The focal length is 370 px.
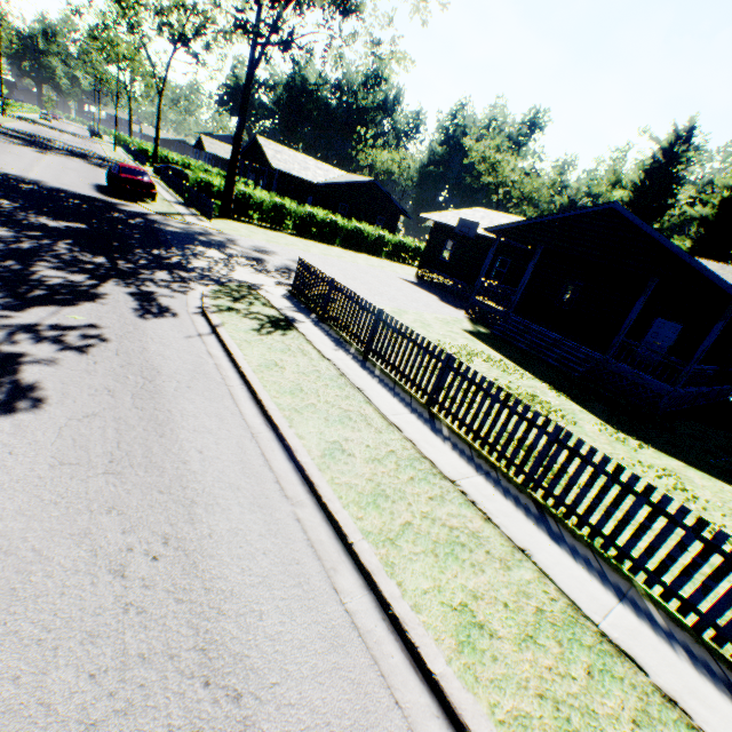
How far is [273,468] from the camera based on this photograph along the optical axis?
15.7 ft

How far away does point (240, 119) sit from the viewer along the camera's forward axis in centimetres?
2355

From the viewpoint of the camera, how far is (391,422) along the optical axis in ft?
21.7

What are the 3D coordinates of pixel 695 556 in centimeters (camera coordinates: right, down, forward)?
(400, 231, 443)

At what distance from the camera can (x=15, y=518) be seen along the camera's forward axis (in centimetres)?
319

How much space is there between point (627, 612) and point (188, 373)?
6.93 m

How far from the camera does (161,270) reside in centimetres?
1068

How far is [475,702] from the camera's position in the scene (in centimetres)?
292

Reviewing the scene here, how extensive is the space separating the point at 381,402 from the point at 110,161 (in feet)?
152

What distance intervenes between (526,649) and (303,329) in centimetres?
782

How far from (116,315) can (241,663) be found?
689cm

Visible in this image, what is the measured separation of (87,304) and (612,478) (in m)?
9.68

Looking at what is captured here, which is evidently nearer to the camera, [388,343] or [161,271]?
[388,343]

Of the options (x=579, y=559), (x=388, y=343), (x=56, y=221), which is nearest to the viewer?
(x=579, y=559)

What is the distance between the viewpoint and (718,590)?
534 centimetres

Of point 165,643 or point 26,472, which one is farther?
point 26,472

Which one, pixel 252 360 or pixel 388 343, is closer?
pixel 252 360

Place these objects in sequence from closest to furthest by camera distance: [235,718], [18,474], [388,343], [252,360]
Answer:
1. [235,718]
2. [18,474]
3. [252,360]
4. [388,343]

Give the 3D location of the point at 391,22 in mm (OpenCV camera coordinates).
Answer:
(1615, -21569, 22969)

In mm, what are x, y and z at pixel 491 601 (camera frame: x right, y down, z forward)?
(1311, 2460, 3830)

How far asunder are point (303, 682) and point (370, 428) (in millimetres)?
3705

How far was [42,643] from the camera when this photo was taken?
8.24 ft

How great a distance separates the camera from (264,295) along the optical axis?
11344mm
